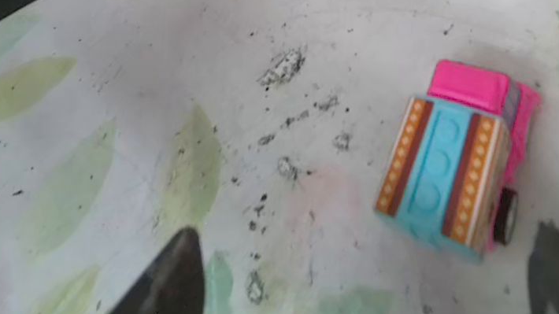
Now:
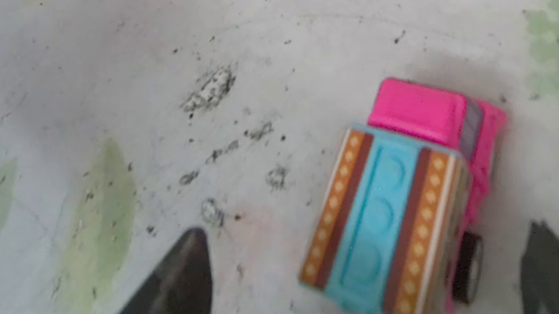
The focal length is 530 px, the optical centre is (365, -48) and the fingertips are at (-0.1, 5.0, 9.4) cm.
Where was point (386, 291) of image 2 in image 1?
[444, 219]
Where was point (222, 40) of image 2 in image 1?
[292, 27]
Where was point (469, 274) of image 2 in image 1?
[506, 221]
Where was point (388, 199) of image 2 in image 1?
[446, 151]
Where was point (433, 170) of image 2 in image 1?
[482, 130]
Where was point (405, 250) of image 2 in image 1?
[459, 190]
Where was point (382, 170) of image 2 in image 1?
[440, 128]
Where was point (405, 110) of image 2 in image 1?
[458, 84]
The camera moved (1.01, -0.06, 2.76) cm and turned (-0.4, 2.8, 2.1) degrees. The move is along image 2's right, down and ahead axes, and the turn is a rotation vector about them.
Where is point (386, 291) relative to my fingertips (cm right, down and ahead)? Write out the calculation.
Match in image 1: (444, 219)
Lens distortion: small
Without the rotation = (444, 219) rotated by (0.4, -2.8, -2.1) degrees = (427, 210)
Shift in y = 210 − 291 = -81 px
Pixels from centre = 210 − (-48) = 258 px
Depth = (focal length × move down − pixels from centre × move ahead) ÷ shift = (530 × (-0.06) − 258 × 2.76) ÷ (-81) = (-31.8 − 712.08) ÷ (-81) = -743.88 ÷ (-81) = 9.2 cm
Right of the camera ≈ 0.4 cm
Down from the camera ≈ 5.5 cm
Offset = (right, down, depth) − fingertips = (0.4, 5.5, 9.2) − (-0.1, 5.0, 9.4) = (0.5, 0.5, -0.2) cm
If I closed now, would that point be between the fingertips? yes
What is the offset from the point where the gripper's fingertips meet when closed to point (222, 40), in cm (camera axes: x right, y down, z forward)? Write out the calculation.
Match in image 1: (292, 27)
Lens distortion: small
Without the rotation = (292, 27) rotated by (0.4, -2.8, -2.1) degrees = (268, 27)
Shift in x = 268 − 222 = 46 px
Pixels from centre = 268 − 365 = -97 px
Depth = (focal length × move right − pixels from centre × move ahead) ÷ shift = (530 × 1.01 − (-97) × 2.76) ÷ 46 = (535.3 − (-267.72)) ÷ 46 = 803.02 ÷ 46 = 17.5 cm
Right of the camera ≈ -4.7 cm
Down from the camera ≈ 2.7 cm
Offset = (right, down, depth) − fingertips = (-4.7, 2.7, 17.5) − (-0.1, 5.0, 9.4) = (-4.6, -2.3, 8.1) cm
If I closed now, would that point be between the fingertips? no
